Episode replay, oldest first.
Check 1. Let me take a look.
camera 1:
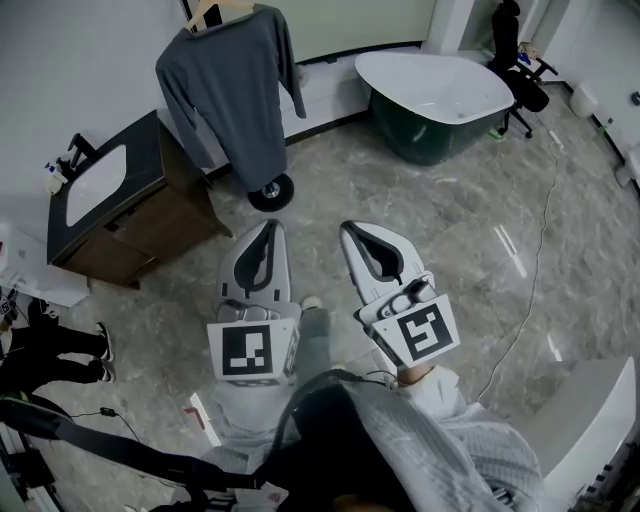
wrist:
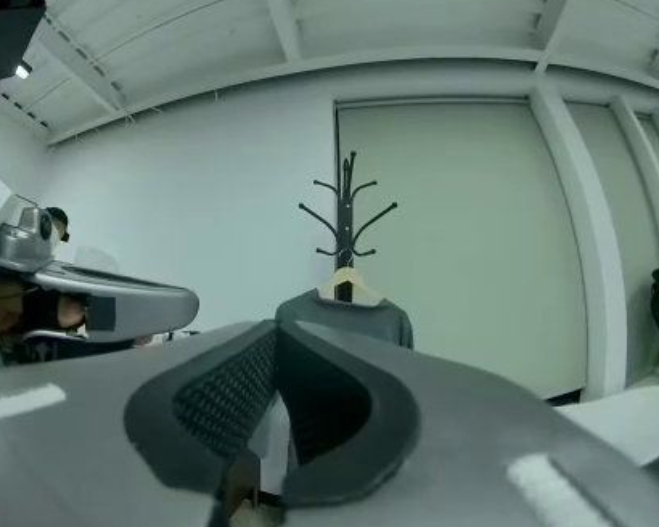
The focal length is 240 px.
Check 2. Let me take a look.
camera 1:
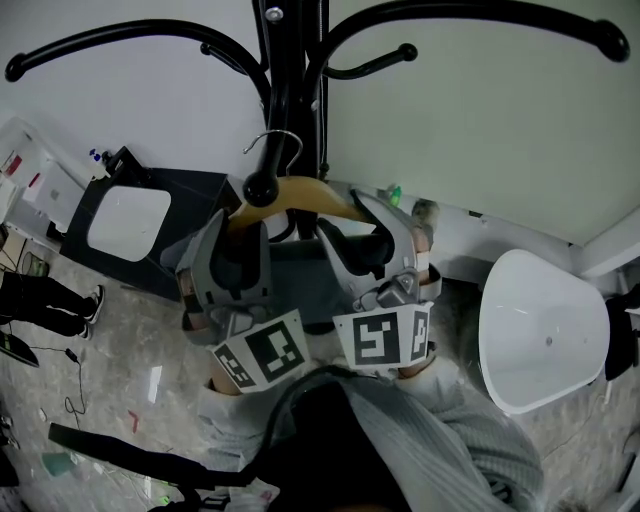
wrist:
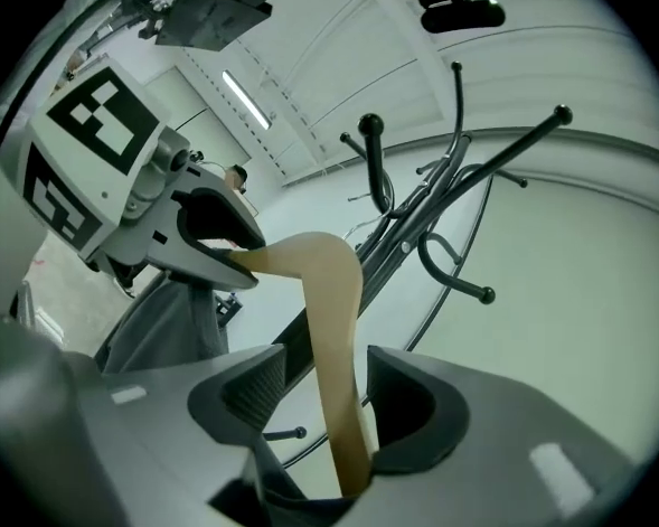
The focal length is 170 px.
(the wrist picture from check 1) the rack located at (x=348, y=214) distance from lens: 1.0 m.
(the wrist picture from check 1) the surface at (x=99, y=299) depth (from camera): 0.1 m.
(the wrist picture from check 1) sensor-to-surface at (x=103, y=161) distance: 1.7 m.
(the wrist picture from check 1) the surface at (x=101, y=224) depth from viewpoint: 1.6 m.
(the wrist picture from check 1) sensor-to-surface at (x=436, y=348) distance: 1.3 m.
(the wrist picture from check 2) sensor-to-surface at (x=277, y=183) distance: 3.8 m.
